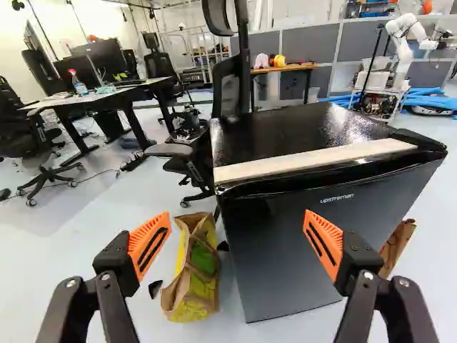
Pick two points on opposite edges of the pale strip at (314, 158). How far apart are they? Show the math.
Actual span ≈ 41.0 cm
Edge pixels: (214, 176), (406, 142)
Span in pixels = √((406 - 214)² + (176 - 142)²) = 195 px
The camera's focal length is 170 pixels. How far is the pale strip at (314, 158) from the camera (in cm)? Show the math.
Distance = focal length × actual span / span in pixels = 170 × 41.0 / 195 = 35.7 cm
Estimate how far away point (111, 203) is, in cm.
152.6
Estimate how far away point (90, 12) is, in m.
4.731
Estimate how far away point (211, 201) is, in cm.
138.7
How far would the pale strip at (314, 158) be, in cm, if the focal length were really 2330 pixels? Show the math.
Distance = focal length × actual span / span in pixels = 2330 × 41.0 / 195 = 489.9 cm
